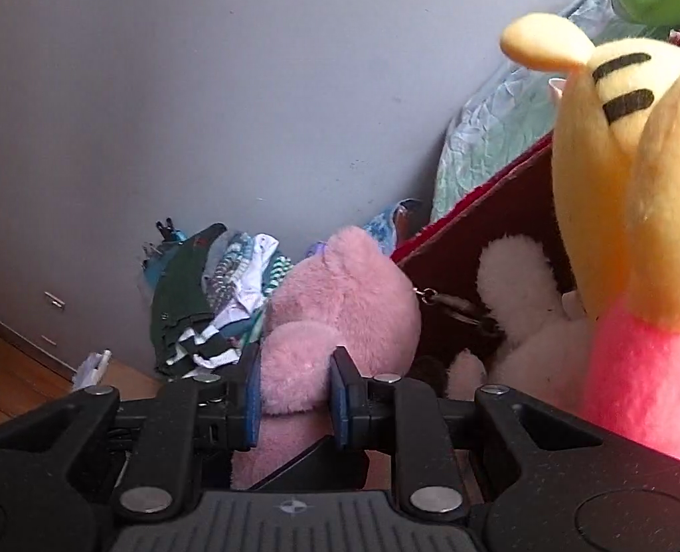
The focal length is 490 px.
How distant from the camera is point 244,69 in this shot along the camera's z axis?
2.148 ft

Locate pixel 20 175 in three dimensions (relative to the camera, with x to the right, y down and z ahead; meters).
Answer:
(-0.772, -0.234, 1.004)

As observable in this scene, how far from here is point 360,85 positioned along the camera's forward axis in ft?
2.080

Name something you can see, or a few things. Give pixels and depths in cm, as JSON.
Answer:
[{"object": "red box", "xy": [485, 202], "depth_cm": 20.9}, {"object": "cream plush", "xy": [525, 295], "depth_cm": 17.0}]

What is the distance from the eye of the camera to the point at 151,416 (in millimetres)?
80

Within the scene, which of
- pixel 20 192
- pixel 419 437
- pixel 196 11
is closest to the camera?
pixel 419 437

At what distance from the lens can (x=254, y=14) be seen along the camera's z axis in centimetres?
57.6

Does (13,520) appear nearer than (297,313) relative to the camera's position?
Yes

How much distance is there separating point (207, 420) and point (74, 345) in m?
2.165

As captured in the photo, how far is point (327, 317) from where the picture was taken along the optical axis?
6.14 inches

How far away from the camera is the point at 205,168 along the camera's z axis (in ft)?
2.743

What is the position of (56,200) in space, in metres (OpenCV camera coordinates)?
(-0.686, -0.174, 1.050)

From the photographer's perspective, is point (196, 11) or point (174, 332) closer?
point (196, 11)

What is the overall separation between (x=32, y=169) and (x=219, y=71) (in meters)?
0.629

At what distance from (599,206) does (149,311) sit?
1.414 m

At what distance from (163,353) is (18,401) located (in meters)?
1.868

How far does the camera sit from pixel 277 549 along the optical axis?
5.1 centimetres

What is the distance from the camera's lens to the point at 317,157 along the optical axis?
2.477 ft
